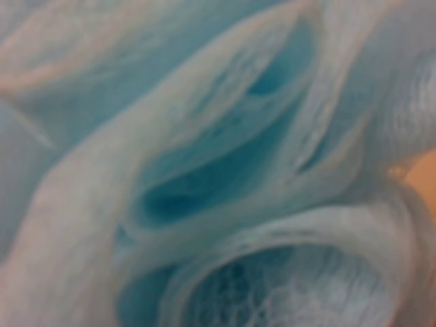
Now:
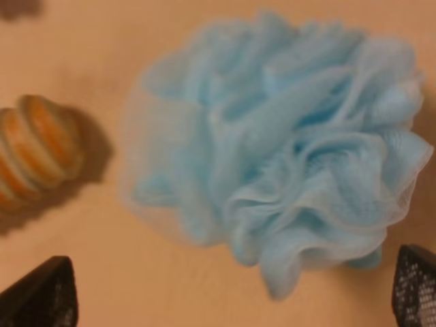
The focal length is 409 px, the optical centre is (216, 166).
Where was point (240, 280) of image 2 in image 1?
out of view
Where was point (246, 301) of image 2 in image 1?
out of view
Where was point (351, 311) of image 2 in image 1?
out of view
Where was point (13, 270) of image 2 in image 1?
out of view
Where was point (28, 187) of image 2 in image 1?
out of view
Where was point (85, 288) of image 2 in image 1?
out of view
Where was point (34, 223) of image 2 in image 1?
out of view
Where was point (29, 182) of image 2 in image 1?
out of view
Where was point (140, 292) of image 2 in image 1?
out of view
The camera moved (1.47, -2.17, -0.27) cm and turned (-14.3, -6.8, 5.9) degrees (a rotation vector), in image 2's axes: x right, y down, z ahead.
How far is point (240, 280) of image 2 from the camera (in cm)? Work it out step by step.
Same point in image 1: out of view, so can't triangulate
Depth by eye: about 28.4 cm
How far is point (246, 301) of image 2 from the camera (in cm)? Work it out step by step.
Same point in image 1: out of view, so can't triangulate
Depth by eye: about 28.3 cm
